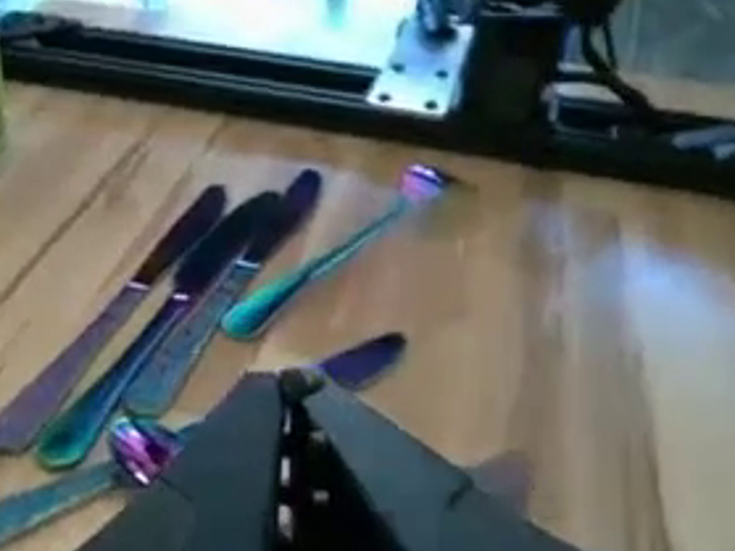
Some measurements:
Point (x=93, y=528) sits 11.9 inches from the camera.
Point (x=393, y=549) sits 2.6 inches from the camera.
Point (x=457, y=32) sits 25.4 inches from the camera.
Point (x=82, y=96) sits 22.8 inches from the camera.
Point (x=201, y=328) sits 15.5 inches from the camera.
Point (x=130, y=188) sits 19.2 inches from the camera.
